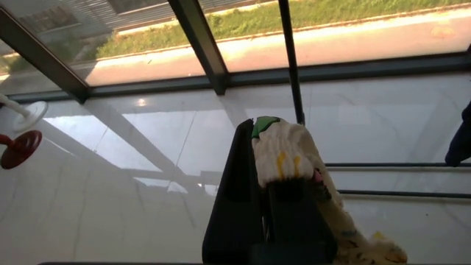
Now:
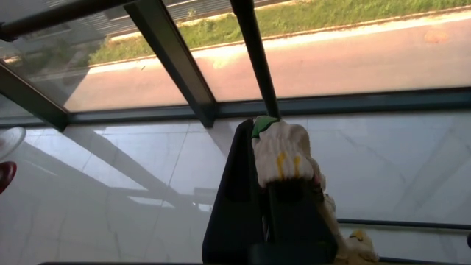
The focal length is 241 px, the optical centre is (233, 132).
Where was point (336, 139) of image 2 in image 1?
[343, 117]
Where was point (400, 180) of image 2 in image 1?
[404, 154]
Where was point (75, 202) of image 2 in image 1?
[91, 177]
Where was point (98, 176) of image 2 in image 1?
[113, 154]
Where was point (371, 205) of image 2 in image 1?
[376, 176]
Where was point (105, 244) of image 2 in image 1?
[121, 214]
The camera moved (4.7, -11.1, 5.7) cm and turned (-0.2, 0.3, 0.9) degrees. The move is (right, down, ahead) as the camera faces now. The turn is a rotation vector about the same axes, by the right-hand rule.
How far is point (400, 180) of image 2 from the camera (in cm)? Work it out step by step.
In image 1: (404, 154)
Lens distortion: small
With the camera's turn undone = (404, 154) rotated by (0.2, -0.3, -0.9) degrees = (402, 150)
Parallax in y = 150 - 180 = -30 px
Pixels from centre = 150 - 132 = 18 px
Depth = (focal length · move down - pixels from centre · move ahead) / parallax = (241 · (-11.1) - 18 · 5.7) / (-30) = (-2675.1 - 102.6) / (-30) = -2777.7 / (-30) = 92.6 cm
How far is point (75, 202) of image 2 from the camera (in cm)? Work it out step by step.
In image 1: (91, 177)
Lens distortion: small
With the camera's turn undone = (91, 177) rotated by (0.2, -0.3, -0.9) degrees = (90, 179)
Parallax in y = 179 - 202 = -23 px
Pixels from centre = 179 - 132 = 47 px
Depth = (focal length · move down - pixels from centre · move ahead) / parallax = (241 · (-11.1) - 47 · 5.7) / (-23) = (-2675.1 - 267.9) / (-23) = -2943 / (-23) = 128.0 cm
